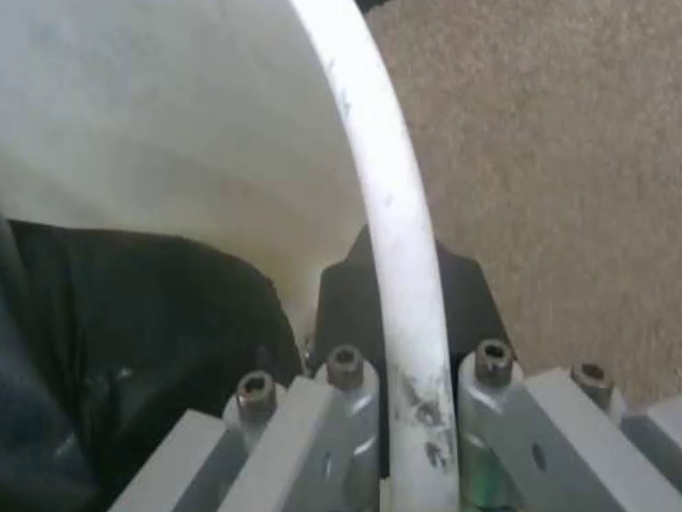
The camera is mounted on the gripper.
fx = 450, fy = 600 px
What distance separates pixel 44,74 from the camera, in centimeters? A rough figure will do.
19 cm
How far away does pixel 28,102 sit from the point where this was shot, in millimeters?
195 mm
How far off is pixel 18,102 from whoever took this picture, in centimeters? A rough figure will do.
19 cm
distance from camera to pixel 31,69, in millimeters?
188 mm
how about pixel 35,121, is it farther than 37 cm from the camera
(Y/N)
N
